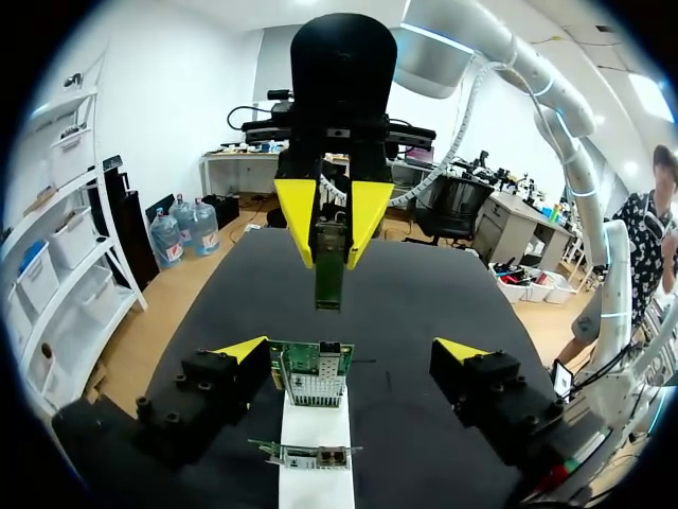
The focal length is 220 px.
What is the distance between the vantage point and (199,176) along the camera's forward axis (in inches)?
83.24

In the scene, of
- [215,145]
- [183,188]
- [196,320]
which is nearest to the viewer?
[196,320]

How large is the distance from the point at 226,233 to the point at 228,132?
1574mm

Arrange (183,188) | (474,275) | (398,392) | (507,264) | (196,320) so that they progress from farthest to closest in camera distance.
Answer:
(183,188) → (507,264) → (474,275) → (196,320) → (398,392)

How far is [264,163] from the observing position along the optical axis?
2.77m

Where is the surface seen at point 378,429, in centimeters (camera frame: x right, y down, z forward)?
(3.6, 21.0, 21.4)

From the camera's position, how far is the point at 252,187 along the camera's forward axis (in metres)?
2.96

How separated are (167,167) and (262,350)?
2499 millimetres

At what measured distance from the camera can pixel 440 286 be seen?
469mm

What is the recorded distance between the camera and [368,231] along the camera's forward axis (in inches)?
3.82

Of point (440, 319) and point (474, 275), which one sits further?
point (474, 275)

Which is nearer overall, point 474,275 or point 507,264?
point 474,275

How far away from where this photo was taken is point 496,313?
15.94 inches

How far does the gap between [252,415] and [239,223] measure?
2.38 m

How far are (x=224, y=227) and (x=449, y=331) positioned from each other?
2.37 metres

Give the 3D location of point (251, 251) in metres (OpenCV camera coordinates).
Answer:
(-0.233, -0.018, 0.496)

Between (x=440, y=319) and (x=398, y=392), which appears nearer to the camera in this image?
(x=398, y=392)

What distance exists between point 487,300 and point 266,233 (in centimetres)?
58.5

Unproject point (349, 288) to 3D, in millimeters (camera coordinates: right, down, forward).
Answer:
(-1, 58, 433)

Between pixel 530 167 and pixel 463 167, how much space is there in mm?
1602

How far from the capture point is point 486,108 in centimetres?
208.1

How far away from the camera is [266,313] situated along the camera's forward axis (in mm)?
353

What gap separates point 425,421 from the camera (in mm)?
224
